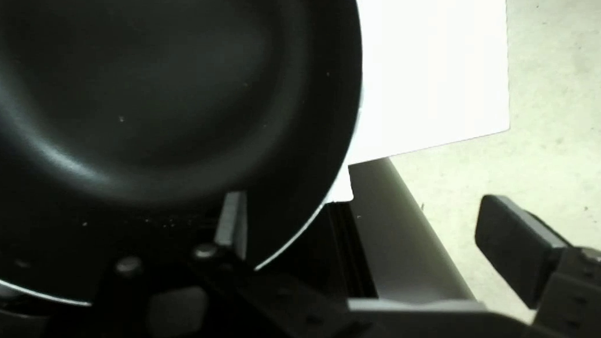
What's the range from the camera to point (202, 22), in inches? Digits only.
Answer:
9.7
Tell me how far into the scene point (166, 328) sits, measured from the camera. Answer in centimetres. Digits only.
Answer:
11.1
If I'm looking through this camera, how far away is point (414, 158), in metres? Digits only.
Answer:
1.324
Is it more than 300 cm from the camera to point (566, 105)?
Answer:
no
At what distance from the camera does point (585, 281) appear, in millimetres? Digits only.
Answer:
105
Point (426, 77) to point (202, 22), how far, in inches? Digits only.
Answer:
5.8
